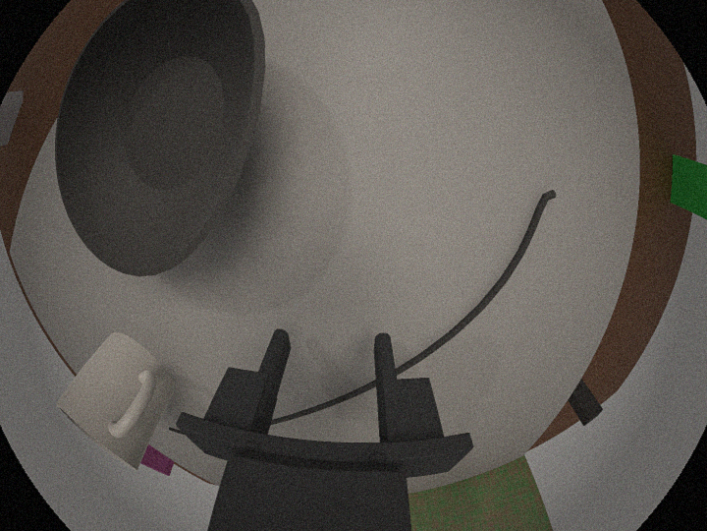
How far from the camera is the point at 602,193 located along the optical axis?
9.3cm

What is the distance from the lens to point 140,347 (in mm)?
136

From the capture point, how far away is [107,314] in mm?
124

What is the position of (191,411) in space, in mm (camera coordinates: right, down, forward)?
(-167, 151, 178)

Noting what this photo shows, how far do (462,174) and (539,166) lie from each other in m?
0.048

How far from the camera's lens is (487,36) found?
0.063m

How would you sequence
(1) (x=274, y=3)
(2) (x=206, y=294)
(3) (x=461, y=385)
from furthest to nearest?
(3) (x=461, y=385) → (2) (x=206, y=294) → (1) (x=274, y=3)

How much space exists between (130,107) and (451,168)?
16.2 cm

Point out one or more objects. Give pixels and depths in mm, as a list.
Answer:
- mug [123,385]: 103 mm
- bowl [160,129]: 74 mm

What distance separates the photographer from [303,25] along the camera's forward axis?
2.48 inches

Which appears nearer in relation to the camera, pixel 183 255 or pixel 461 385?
pixel 183 255

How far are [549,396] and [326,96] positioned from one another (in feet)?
1.175

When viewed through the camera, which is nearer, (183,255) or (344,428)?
(183,255)

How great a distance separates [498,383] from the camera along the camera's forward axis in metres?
0.163

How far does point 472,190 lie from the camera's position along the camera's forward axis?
9.6cm

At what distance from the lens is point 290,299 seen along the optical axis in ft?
0.388

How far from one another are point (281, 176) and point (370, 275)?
60 millimetres

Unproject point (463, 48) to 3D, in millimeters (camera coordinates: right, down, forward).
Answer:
(48, -95, 67)
